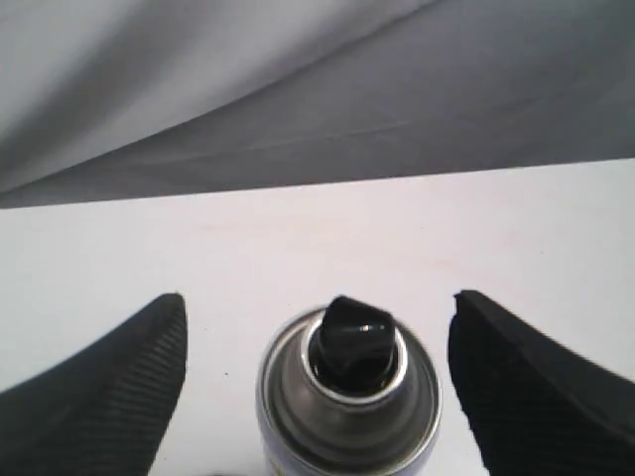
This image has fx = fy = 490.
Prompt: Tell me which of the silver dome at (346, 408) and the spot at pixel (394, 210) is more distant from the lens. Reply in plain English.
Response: Between the silver dome at (346, 408) and the spot at pixel (394, 210), the one lying at greater depth is the spot at pixel (394, 210).

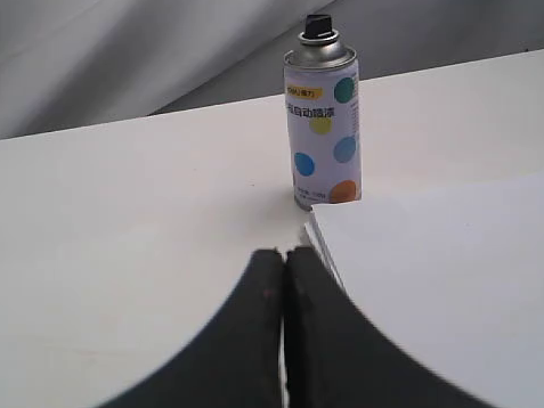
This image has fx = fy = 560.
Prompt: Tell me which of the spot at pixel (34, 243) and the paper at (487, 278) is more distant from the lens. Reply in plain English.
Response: Between the spot at pixel (34, 243) and the paper at (487, 278), the one lying at greater depth is the spot at pixel (34, 243).

